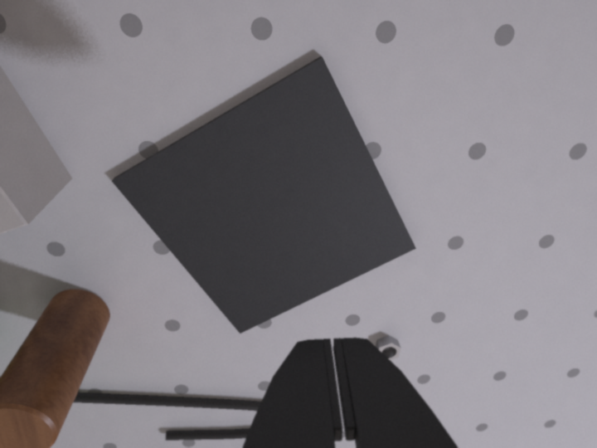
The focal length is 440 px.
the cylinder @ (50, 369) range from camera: 17.9 centimeters.
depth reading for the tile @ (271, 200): 20.4 centimeters.
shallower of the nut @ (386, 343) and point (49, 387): Point (49, 387).
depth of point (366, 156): 19.7 centimeters.
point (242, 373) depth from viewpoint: 26.2 centimeters.
